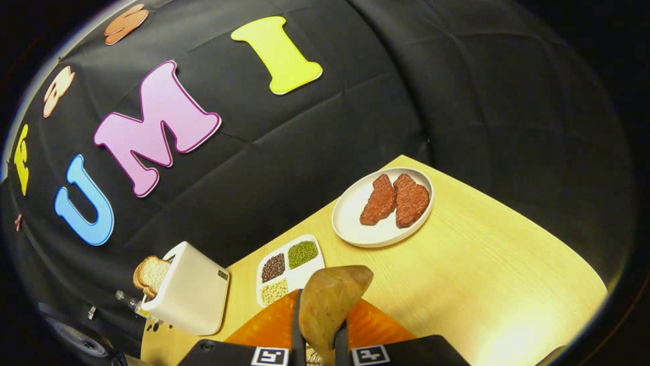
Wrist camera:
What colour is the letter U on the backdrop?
Blue
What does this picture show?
A gripper with orange fingers holds a brown object over a light wooden table with a toaster, a divided dish of beans or grains and a plate of meat-like pieces, in front of a black backdrop with colourful letters.
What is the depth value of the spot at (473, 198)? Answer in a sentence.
The distance between the lens and the spot at (473, 198) is 29.6 centimeters.
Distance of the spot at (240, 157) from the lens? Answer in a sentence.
From the look of it, the spot at (240, 157) is 53.6 centimeters from the camera.
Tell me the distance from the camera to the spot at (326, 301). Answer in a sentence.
Measured from the camera, the spot at (326, 301) is 8.5 centimeters away.
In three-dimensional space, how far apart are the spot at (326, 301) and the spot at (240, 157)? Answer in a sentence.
The spot at (326, 301) and the spot at (240, 157) are 52.4 centimeters apart.
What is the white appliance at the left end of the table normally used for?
Toasting bread
